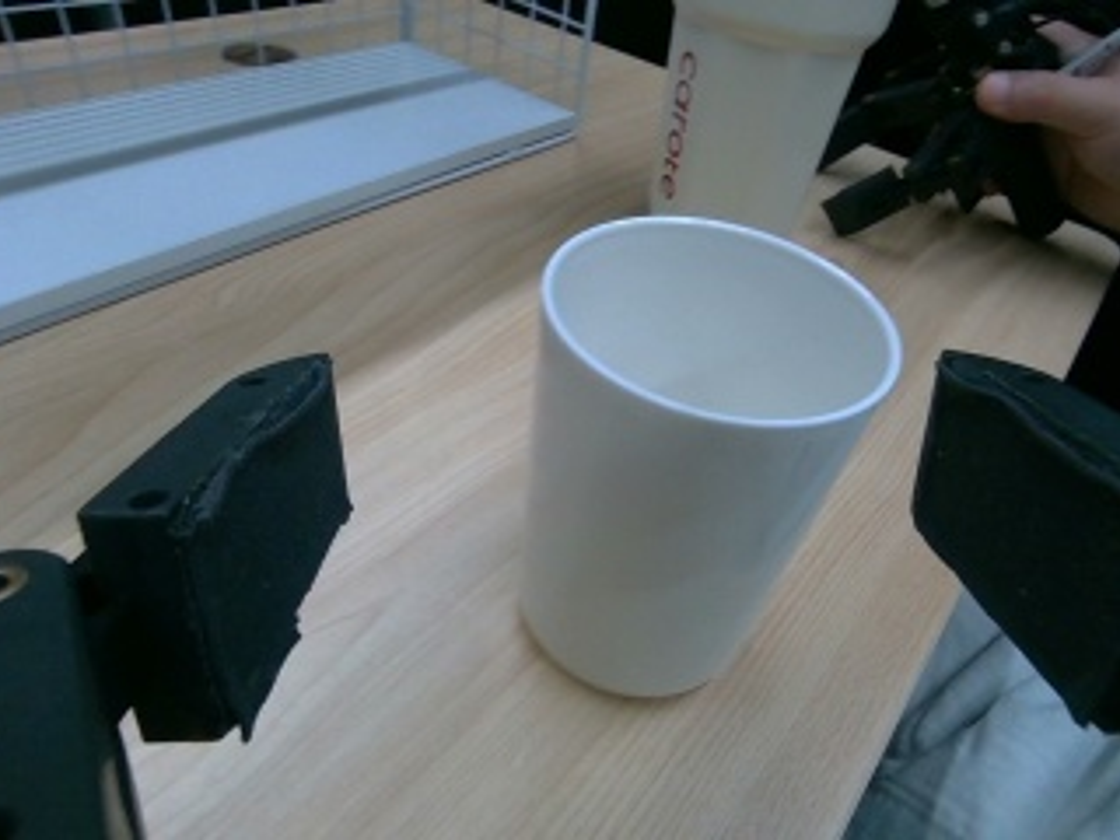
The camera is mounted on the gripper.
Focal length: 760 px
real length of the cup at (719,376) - 11.6 cm
